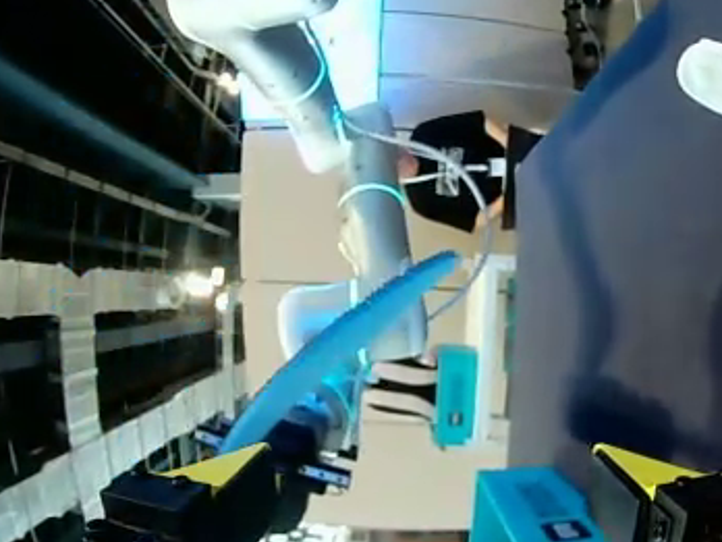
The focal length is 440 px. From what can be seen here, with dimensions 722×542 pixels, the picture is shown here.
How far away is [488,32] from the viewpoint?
2223 mm

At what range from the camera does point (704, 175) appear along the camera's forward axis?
1.031 feet

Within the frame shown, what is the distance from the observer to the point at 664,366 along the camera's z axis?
1.221 ft

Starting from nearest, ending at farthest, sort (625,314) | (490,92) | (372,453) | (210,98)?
(625,314) → (490,92) → (372,453) → (210,98)

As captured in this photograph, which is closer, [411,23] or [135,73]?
[411,23]

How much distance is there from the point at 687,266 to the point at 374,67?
1.754 metres

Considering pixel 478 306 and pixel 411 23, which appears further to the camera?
pixel 411 23

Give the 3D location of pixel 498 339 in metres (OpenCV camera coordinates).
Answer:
(0.566, 0.284, 1.735)

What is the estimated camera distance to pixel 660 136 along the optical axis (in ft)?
1.285

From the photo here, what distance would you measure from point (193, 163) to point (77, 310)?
2968mm

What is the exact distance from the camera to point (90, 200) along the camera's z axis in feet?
15.190

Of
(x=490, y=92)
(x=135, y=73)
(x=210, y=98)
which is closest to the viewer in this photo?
(x=490, y=92)

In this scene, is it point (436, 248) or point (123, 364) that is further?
point (123, 364)

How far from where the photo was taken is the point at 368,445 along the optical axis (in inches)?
95.21

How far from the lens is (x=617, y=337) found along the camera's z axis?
1.609 ft

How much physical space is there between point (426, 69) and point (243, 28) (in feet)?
6.872

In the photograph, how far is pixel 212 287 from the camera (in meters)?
7.163

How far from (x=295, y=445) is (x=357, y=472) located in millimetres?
2365

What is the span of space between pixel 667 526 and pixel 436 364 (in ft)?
5.764

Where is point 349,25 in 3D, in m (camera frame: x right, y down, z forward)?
(-0.088, -1.078, 1.730)

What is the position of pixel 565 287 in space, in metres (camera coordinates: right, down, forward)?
(0.345, 0.027, 0.687)

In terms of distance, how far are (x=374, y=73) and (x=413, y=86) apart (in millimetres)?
368

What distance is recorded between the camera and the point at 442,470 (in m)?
2.408
